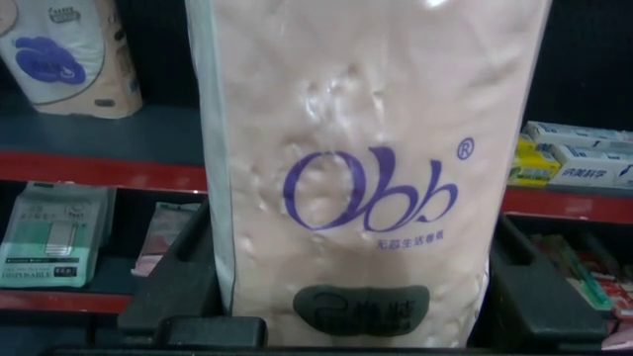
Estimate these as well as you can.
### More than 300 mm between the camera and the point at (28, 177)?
Yep.

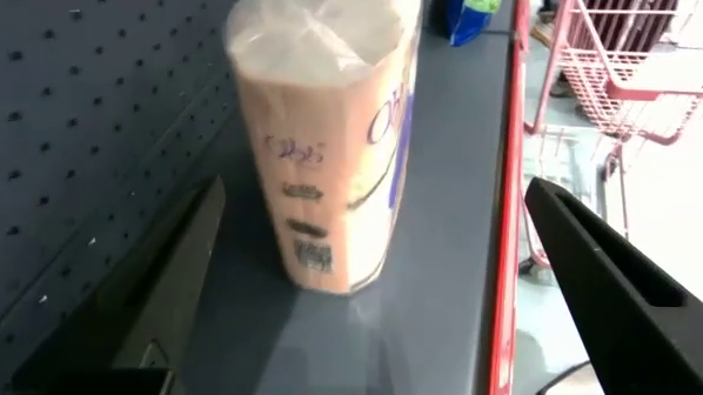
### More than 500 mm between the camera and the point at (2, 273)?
Nope.

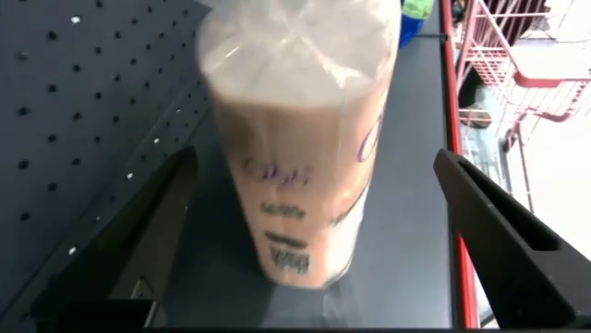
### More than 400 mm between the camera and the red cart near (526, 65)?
Yep.

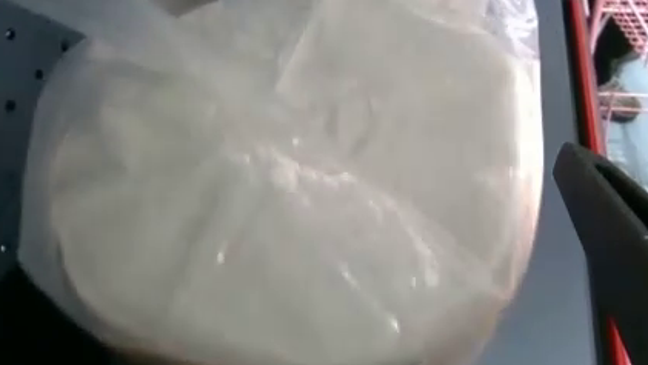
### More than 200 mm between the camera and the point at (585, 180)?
Nope.

